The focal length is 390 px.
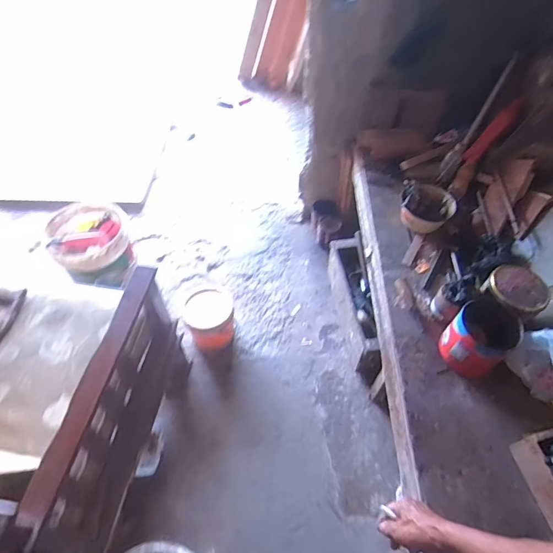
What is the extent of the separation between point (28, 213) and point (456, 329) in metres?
2.182

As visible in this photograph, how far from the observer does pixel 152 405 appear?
4.118 feet

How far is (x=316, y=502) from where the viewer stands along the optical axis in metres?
1.256

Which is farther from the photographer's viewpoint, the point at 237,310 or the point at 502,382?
the point at 237,310

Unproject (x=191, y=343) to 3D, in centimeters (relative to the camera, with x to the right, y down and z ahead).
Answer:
(-33.3, 26.6, 153.9)

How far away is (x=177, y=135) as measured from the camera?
2.462 m

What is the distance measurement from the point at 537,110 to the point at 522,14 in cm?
28.1

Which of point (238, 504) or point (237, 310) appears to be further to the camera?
point (237, 310)

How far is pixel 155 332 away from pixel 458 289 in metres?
0.909

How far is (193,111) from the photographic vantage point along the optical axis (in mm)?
2634

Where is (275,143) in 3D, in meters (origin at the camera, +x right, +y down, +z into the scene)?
(-0.005, -0.842, 2.473)

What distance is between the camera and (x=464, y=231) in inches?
50.10

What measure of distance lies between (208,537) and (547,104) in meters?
1.707

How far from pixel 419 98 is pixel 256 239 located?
35.99 inches

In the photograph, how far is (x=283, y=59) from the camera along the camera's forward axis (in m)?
2.622

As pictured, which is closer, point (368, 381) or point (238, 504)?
point (238, 504)

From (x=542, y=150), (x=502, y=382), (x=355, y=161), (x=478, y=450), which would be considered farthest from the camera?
(x=355, y=161)

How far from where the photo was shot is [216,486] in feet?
4.305

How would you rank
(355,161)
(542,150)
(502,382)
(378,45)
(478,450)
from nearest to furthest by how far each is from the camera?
(478,450) → (502,382) → (542,150) → (378,45) → (355,161)

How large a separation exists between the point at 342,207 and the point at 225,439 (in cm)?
109.8

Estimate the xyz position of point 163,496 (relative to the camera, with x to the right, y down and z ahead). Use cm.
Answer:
(-36.2, 70.4, 124.9)

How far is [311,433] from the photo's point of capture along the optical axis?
136.5cm

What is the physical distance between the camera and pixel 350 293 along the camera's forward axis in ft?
4.925
